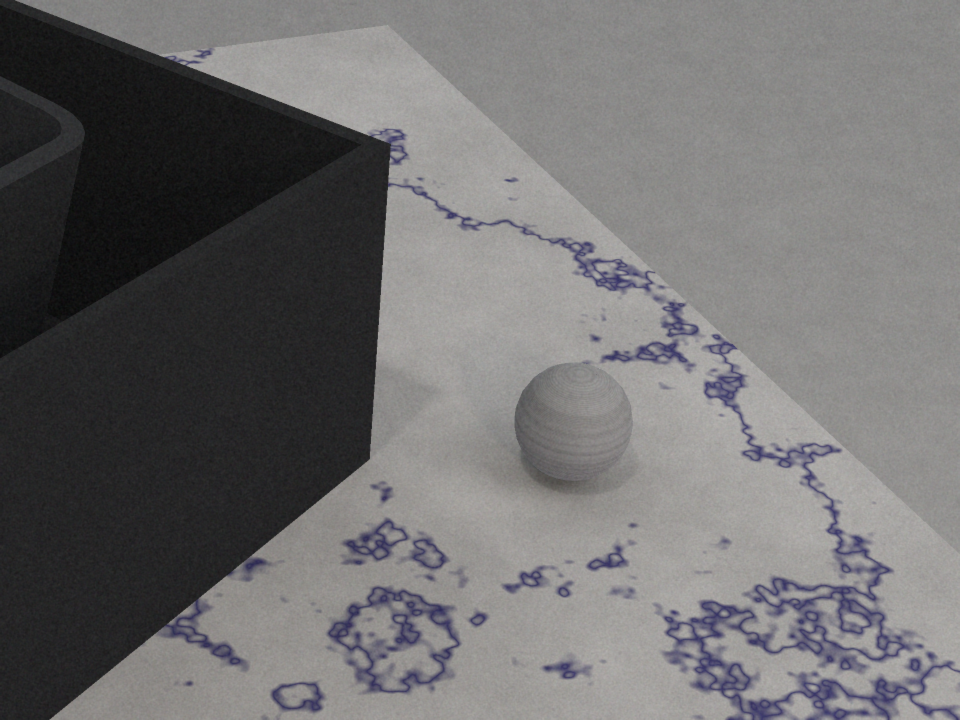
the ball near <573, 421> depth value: 586 mm.
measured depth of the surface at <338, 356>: 566 mm.
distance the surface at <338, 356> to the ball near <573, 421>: 80 mm.
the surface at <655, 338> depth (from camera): 690 mm.
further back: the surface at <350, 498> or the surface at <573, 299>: The surface at <573, 299>.
